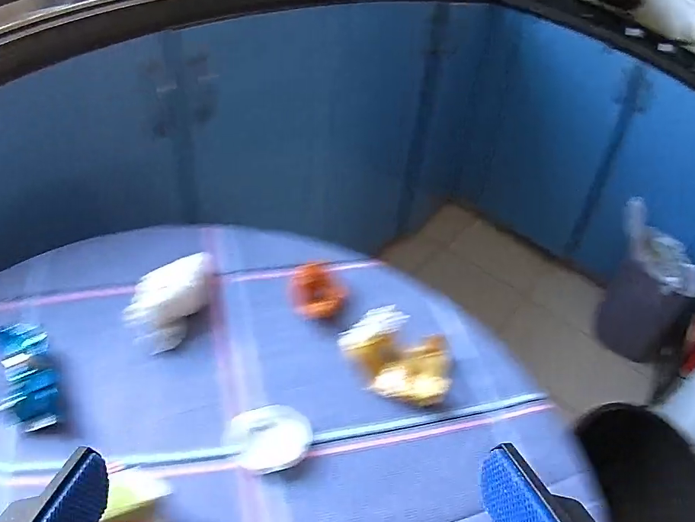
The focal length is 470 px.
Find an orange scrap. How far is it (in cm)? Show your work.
Pixel: (318, 289)
Edge pixels: (290, 291), (347, 291)
Apparent size = 347 - 290 = 57 px
Real size ~ 4.3 cm
Distance from the camera = focal length * real size / apparent size = 470 * 4.3 / 57 = 35.5 cm
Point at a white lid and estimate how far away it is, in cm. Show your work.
Pixel: (270, 438)
Edge pixels: (234, 449), (311, 427)
Apparent size = sqrt((311 - 234)**2 + (449 - 427)**2) = 80 px
Real size ~ 5.0 cm
Distance from the camera = focal length * real size / apparent size = 470 * 5.0 / 80 = 29.4 cm
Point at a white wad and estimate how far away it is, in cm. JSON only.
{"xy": [174, 295], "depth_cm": 32.5}
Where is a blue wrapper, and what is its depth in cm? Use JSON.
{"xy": [29, 375], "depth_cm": 27.3}
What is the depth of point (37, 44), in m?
0.365
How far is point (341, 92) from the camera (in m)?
0.786
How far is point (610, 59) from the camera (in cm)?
88.1
